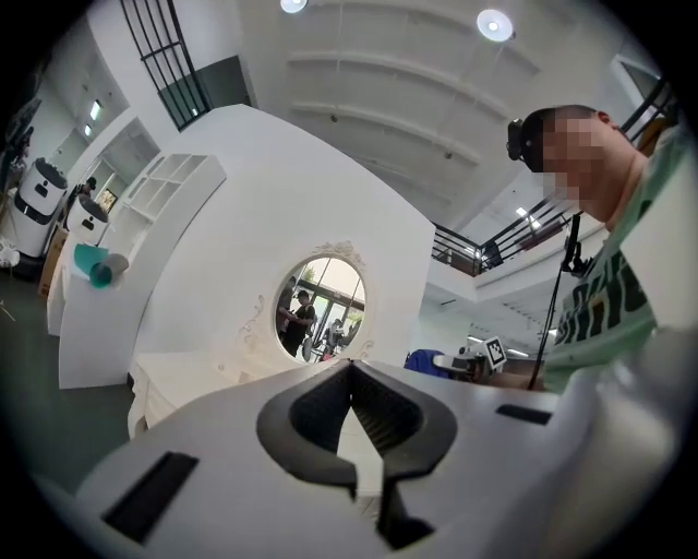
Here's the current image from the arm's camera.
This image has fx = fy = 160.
Question: How far from the camera would you say point x=483, y=369 is? Reply in plain English.
Answer: Point x=483, y=369 sits 257 millimeters from the camera.

Question: Compute the norm of the vector from point x=252, y=346 to point x=307, y=241. Reply in plain English.
Answer: The estimated distance from point x=307, y=241 to point x=252, y=346 is 638 millimeters.

Question: Depth of point x=252, y=346 from the viewer? Reply in plain English.
Answer: The camera sees point x=252, y=346 at a depth of 721 millimeters.

Question: between point x=276, y=421 and point x=220, y=204 which is further from camera
Reply in plain English.
Answer: Of point x=276, y=421 and point x=220, y=204, the camera is farther from point x=220, y=204.

Question: Say which is more distant from the camera: point x=307, y=241 or point x=466, y=322. Reply in plain English.
Answer: Seen from the camera, of point x=307, y=241 and point x=466, y=322 the further one is point x=466, y=322.

Question: Depth estimate for point x=465, y=211, please. Reply in plain English.
Answer: In camera coordinates, point x=465, y=211 has a depth of 3873 millimeters.

